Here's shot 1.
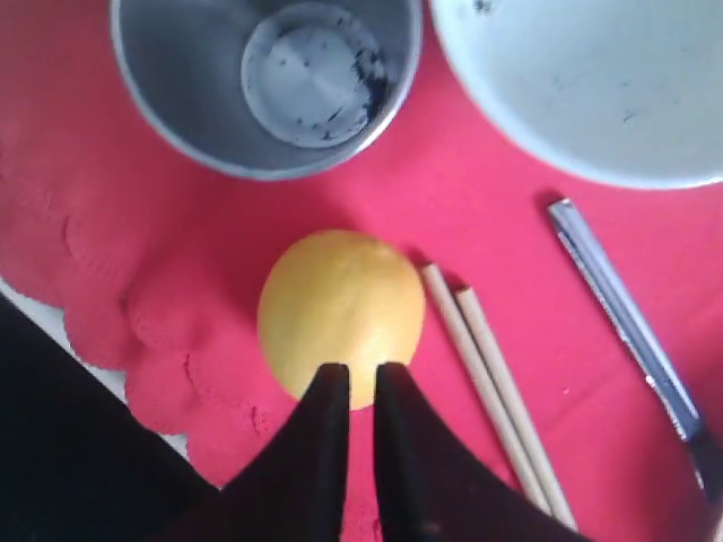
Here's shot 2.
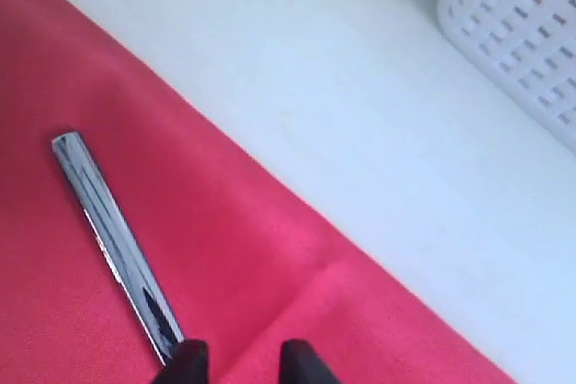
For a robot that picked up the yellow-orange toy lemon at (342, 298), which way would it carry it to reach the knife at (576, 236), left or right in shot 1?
right
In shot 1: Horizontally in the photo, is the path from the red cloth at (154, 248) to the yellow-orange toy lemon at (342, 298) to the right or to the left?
right
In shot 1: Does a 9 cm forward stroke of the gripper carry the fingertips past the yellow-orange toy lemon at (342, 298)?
yes
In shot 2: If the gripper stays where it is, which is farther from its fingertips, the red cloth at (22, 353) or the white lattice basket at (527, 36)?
the white lattice basket
